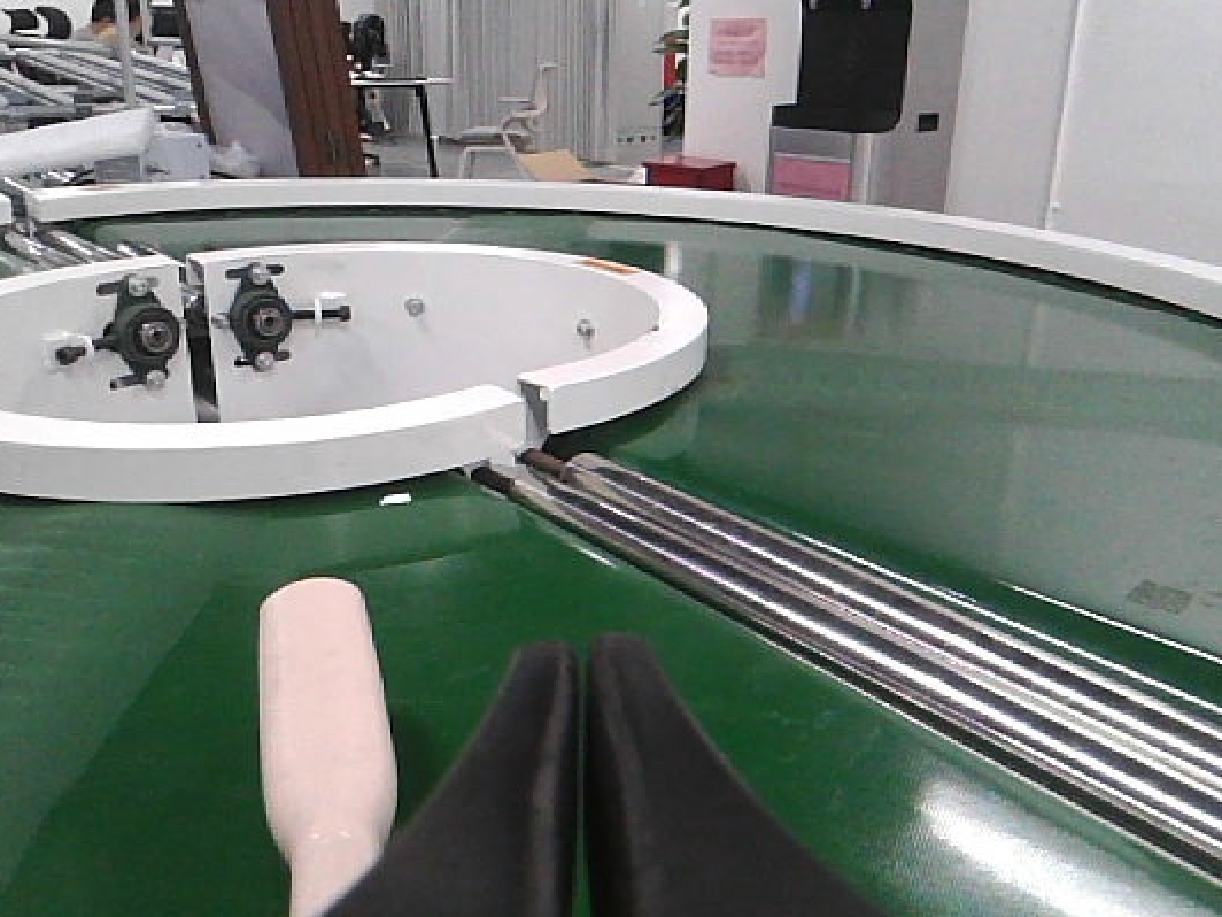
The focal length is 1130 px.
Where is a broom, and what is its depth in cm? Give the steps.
Pixel: (327, 729)
Opposite edges: (260, 764), (391, 742)
Span in pixels = √((391 - 260)² + (764 - 742)²) = 133 px
Physical span ≈ 3.8 cm
Depth = focal length × physical span / span in pixels = 1130 × 3.8 / 133 = 32.3 cm
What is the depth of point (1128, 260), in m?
1.16
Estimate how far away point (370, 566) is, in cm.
56.4
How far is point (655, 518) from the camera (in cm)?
62.2
